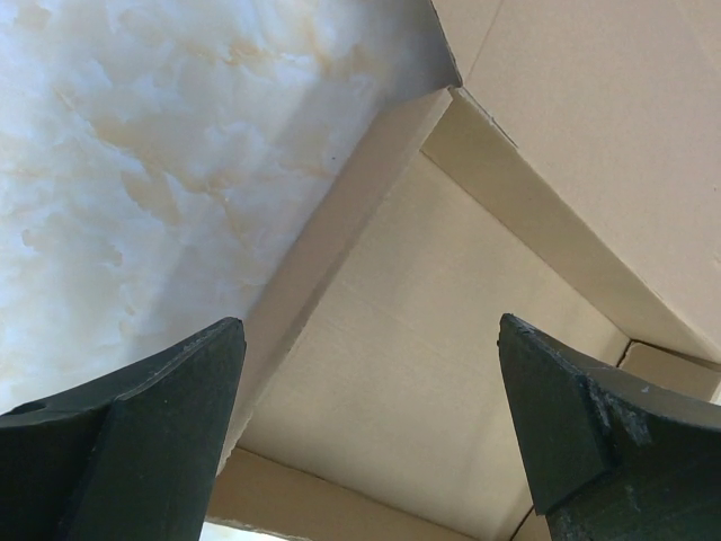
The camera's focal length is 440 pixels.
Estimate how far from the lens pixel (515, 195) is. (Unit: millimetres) 216mm, roughly.
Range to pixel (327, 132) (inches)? Roughly 8.2in.
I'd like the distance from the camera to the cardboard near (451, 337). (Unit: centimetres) Looks like 25.9cm.
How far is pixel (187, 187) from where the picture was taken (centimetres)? It's about 19.1cm away.
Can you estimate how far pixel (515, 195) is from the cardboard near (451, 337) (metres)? Looks like 0.091m.
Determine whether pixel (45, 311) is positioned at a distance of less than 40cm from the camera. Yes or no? yes
